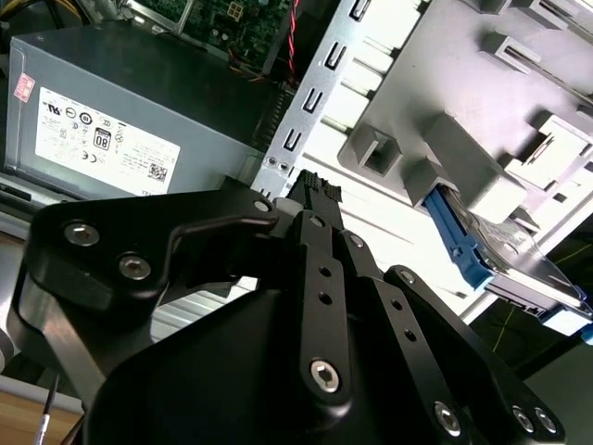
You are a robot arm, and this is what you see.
Q: Which is nearer to the camera, would you say: the spot at column 420, row 141 or the spot at column 259, row 235? Reply in plain English.
A: Depth-wise, of the spot at column 420, row 141 and the spot at column 259, row 235, the nearer is the spot at column 259, row 235.
Q: How much distance separates the camera from the spot at column 372, row 173? Reply in plain English.
A: The depth of the spot at column 372, row 173 is 15 inches.
Q: Check the photo: how much farther is the spot at column 221, row 18 than the spot at column 50, row 133? Reply in plain English.
A: Taking the spot at column 50, row 133 as the reference, the spot at column 221, row 18 is farther away by 3 inches.
Q: Camera-wise, the spot at column 209, row 115 or the spot at column 312, row 320, which is closer? Reply in plain English.
A: Comparing the spot at column 209, row 115 with the spot at column 312, row 320, the nearer to the camera is the spot at column 312, row 320.
